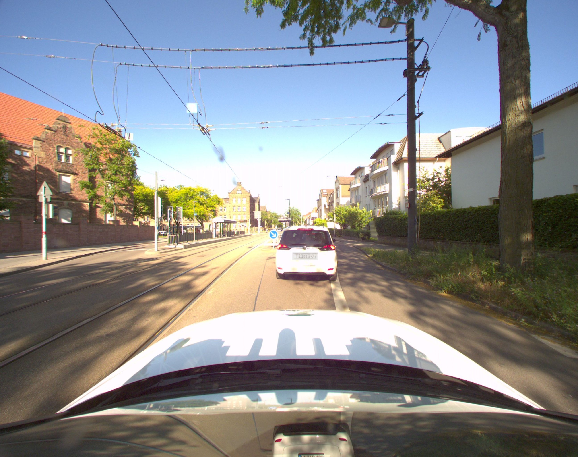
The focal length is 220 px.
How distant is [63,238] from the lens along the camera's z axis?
18403 mm

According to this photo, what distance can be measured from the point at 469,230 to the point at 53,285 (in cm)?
1550

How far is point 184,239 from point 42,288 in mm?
16639

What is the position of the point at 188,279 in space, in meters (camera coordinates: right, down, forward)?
(-3.21, 1.58, 6.67)

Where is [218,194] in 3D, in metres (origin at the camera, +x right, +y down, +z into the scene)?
(-19.68, -8.36, 56.79)

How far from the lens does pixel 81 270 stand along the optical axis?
339 inches

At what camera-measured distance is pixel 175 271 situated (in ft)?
26.5

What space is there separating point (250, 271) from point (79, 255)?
12801 millimetres

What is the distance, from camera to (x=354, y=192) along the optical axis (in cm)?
3866

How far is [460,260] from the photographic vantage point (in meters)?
5.62

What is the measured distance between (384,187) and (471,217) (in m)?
17.4

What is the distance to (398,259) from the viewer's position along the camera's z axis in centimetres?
839

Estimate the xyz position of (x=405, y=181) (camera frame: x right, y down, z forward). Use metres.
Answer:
(12.16, -4.94, 23.43)

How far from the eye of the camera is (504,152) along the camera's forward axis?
4.65 metres

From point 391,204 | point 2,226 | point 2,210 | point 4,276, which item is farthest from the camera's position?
point 391,204

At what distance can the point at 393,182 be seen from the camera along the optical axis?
80.9 ft

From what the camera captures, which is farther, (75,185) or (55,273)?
(75,185)

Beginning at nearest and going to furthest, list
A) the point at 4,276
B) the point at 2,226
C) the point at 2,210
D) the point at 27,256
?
the point at 4,276
the point at 27,256
the point at 2,226
the point at 2,210

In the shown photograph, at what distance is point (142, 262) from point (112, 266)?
4.15ft

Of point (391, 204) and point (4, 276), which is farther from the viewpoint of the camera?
point (391, 204)

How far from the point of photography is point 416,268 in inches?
258

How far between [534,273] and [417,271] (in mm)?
2384
